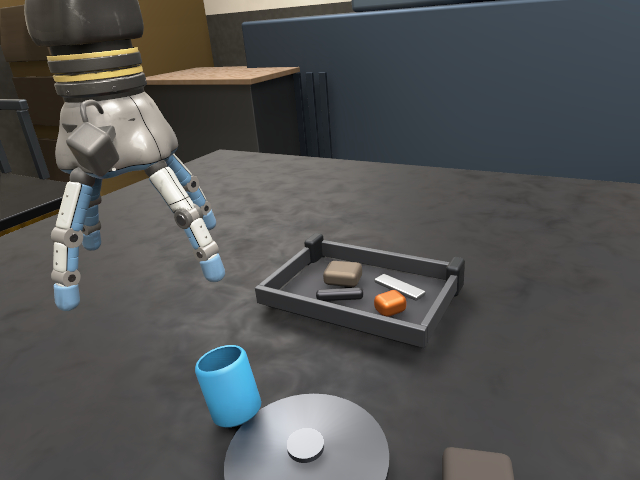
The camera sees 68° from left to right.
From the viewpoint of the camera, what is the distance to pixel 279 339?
2.121ft

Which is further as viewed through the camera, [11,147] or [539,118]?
[11,147]

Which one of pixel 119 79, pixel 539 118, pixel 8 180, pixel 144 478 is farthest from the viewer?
pixel 539 118

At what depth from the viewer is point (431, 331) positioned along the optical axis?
606 mm

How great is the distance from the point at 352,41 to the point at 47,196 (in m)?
2.372

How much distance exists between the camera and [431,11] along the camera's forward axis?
10.407 feet

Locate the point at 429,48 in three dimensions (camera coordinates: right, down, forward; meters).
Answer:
(0.754, -1.318, 3.275)

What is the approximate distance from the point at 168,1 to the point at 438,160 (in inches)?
106.97

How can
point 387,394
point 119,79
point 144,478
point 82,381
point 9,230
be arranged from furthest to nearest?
point 9,230 > point 82,381 > point 387,394 > point 144,478 > point 119,79

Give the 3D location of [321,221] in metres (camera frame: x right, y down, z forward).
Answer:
(0.003, -0.039, 1.002)

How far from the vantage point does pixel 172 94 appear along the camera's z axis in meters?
3.828

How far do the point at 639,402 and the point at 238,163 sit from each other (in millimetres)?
1193

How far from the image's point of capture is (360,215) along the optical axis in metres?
1.014

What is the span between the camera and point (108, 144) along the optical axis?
0.268 metres

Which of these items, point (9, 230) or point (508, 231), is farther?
point (9, 230)

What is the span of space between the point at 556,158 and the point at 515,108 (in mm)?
429

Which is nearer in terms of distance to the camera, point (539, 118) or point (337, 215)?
point (337, 215)

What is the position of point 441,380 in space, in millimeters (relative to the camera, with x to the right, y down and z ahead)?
(141, 163, 552)

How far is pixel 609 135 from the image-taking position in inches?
116.31

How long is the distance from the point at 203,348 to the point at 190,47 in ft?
14.387

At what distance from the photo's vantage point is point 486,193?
1.073 m

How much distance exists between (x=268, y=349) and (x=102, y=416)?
8.17 inches

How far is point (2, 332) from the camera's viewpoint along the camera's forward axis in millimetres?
715
